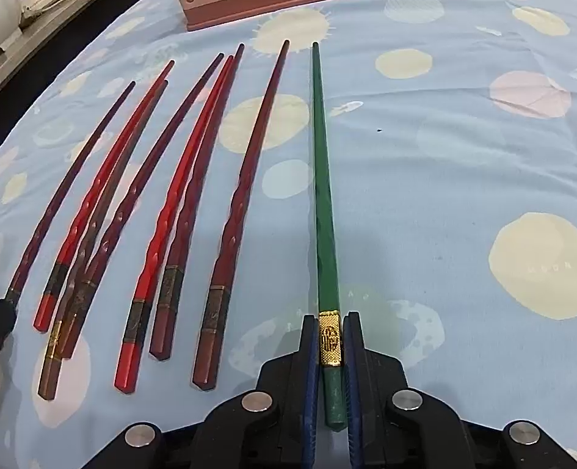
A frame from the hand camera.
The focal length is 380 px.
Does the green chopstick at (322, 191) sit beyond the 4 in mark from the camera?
yep

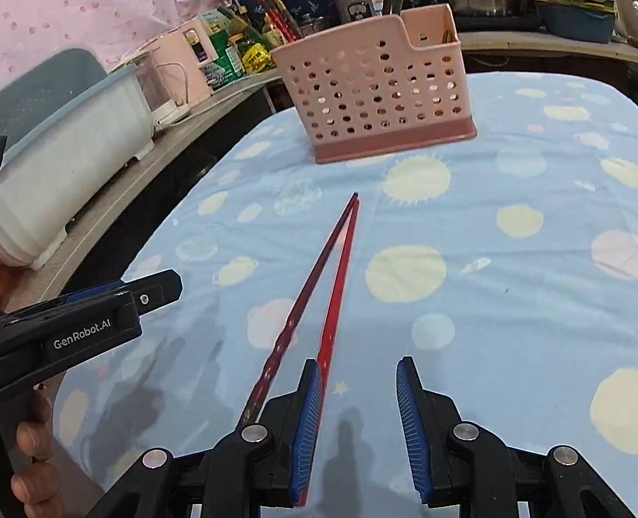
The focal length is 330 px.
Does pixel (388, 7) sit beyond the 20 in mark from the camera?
nope

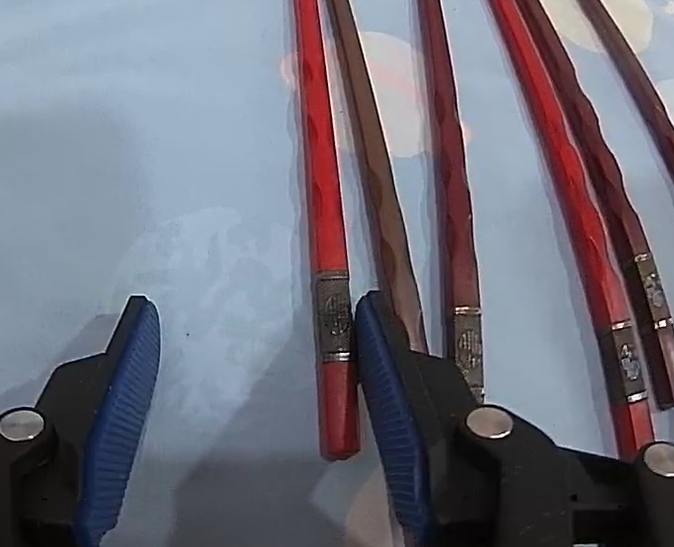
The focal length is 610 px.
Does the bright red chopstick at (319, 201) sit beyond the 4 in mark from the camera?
yep

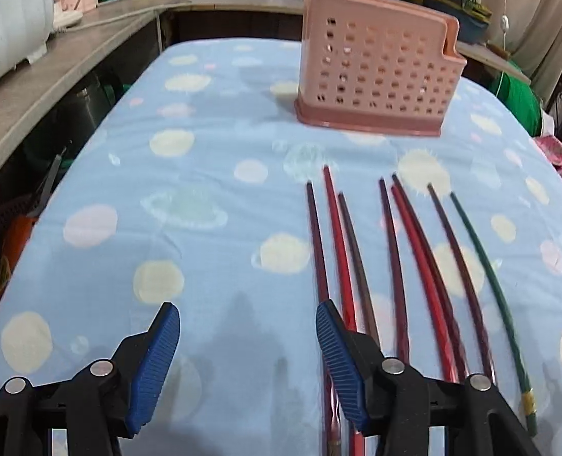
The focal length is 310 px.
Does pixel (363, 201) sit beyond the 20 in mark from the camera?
nope

